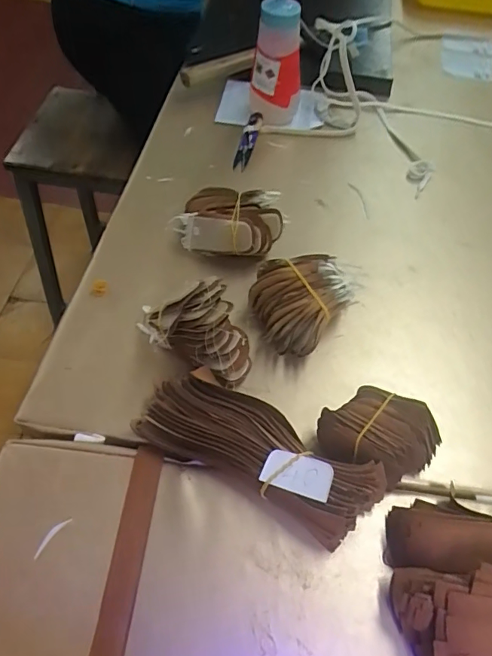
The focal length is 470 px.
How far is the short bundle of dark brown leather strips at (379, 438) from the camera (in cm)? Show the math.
Edge pixels: (324, 408), (430, 464)
Actual span ≈ 9.3 cm
Apparent span = √((430 − 324)² + (464 − 408)²) = 120 px
Depth = focal length × actual span / apparent span = 470 × 9.3 / 120 = 36.4 cm
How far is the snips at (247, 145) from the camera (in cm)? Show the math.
Edge pixels: (260, 113), (240, 170)
Actual span ≈ 7.5 cm
Apparent span = √((260 − 240)² + (170 − 113)²) = 60 px
Depth = focal length × actual span / apparent span = 470 × 7.5 / 60 = 58.8 cm
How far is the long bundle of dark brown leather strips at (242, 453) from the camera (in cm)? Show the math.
Edge pixels: (155, 390), (365, 514)
Actual span ≈ 18.3 cm
Apparent span = √((365 − 155)² + (514 − 390)²) = 244 px
Depth = focal length × actual span / apparent span = 470 × 18.3 / 244 = 35.2 cm
